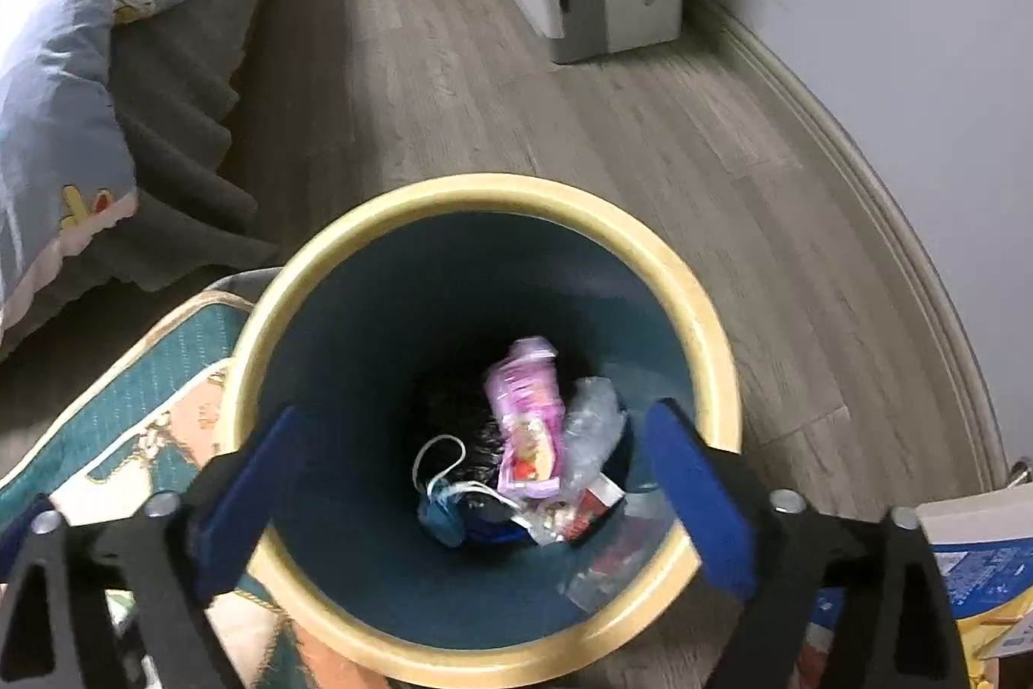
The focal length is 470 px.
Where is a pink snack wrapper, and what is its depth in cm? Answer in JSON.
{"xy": [524, 395], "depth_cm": 34.4}
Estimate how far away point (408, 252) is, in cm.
28.1
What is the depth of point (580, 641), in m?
0.143
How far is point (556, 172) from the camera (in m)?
0.579
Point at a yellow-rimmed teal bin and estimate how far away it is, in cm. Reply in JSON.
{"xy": [440, 269], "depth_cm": 30.0}
